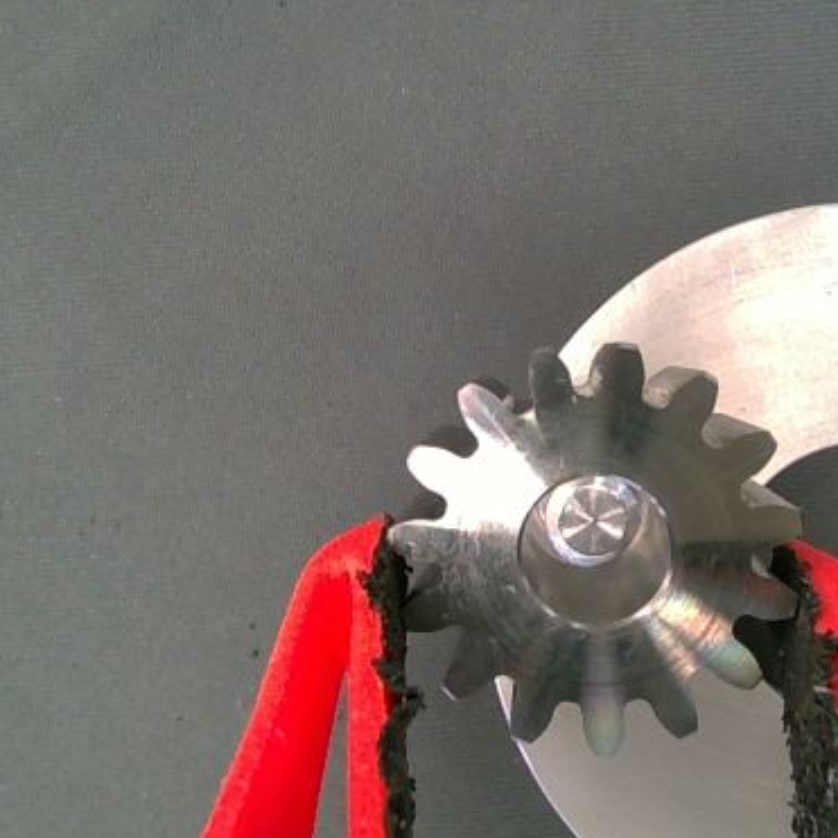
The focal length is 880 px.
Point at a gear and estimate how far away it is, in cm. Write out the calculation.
Pixel: (595, 545)
Opposite edges: (415, 592), (783, 500)
Span in the image = sqrt((783 - 415)**2 + (592 - 500)**2) = 379 px
Physical span ~ 3.9 cm
Distance from the camera = focal length * physical span / span in the image = 880 * 3.9 / 379 = 9.1 cm
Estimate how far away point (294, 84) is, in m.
0.17
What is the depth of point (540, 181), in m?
0.17
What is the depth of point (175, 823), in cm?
16.1
